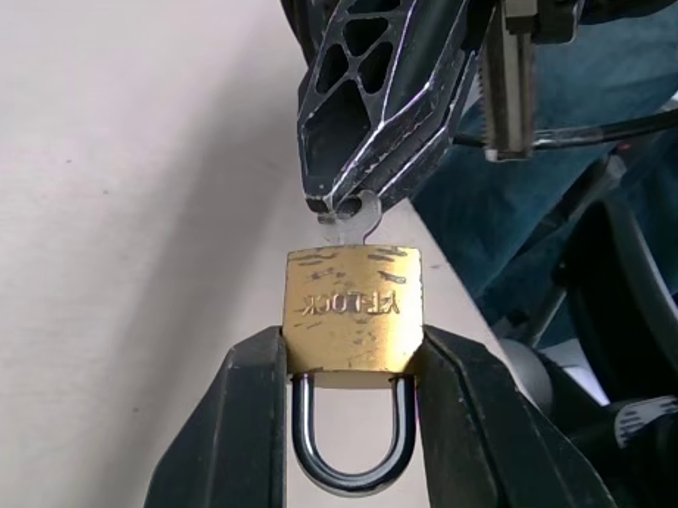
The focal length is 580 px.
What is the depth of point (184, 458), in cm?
6.7
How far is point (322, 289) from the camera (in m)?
0.093
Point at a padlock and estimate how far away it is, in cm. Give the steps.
Location: (353, 301)
Edges: (352, 246), (352, 495)
Span in pixels = 495 - 246 = 249 px
Real span: about 3.9 cm
Distance from the camera = focal length * real span / span in pixels = 580 * 3.9 / 249 = 9.1 cm
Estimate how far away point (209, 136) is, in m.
0.276
